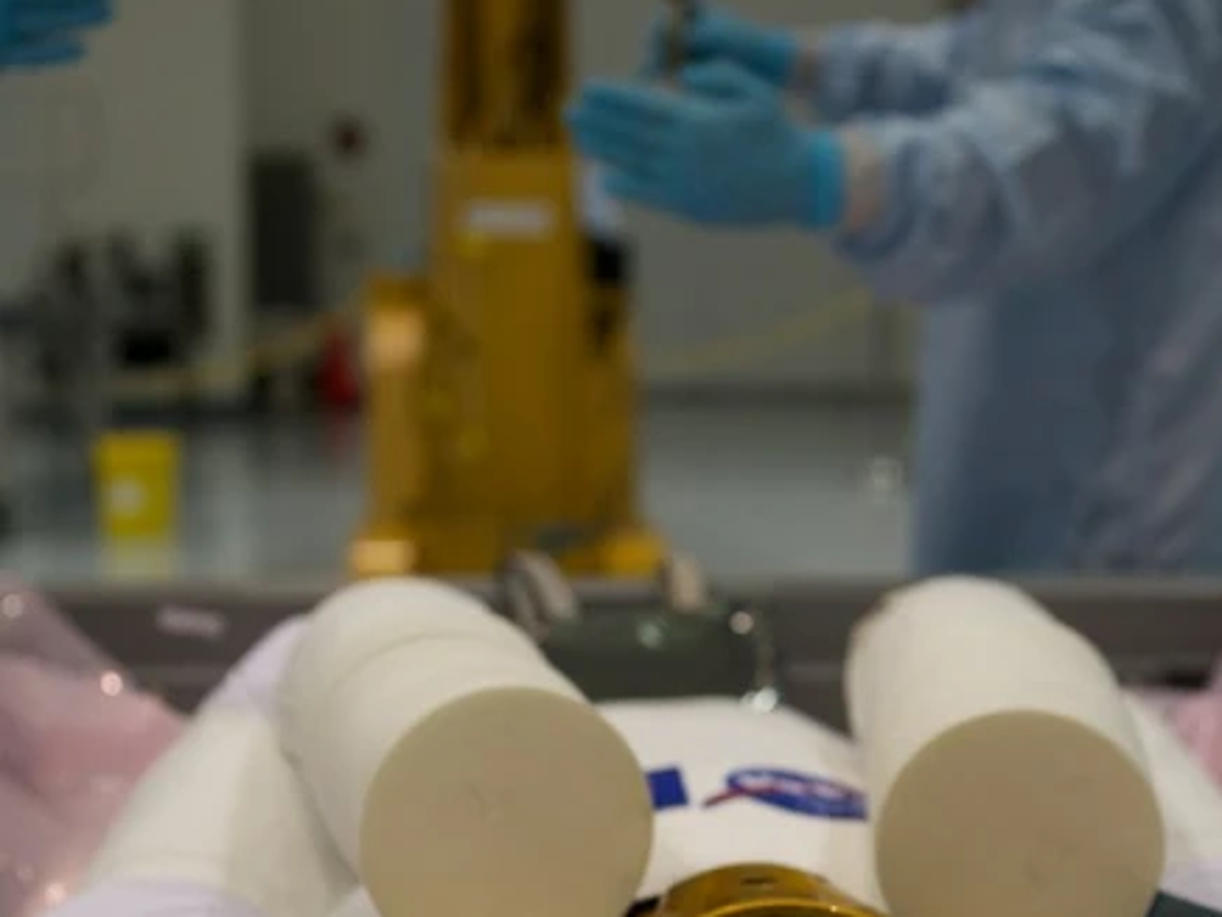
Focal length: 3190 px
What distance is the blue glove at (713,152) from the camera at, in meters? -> 2.418 meters
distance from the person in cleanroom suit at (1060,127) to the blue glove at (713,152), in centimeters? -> 26.4 centimeters
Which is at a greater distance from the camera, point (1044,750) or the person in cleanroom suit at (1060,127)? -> the person in cleanroom suit at (1060,127)
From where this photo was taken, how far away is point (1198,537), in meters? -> 2.641 meters
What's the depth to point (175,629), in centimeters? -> 233.8 centimeters
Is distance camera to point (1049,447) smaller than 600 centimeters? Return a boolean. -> true
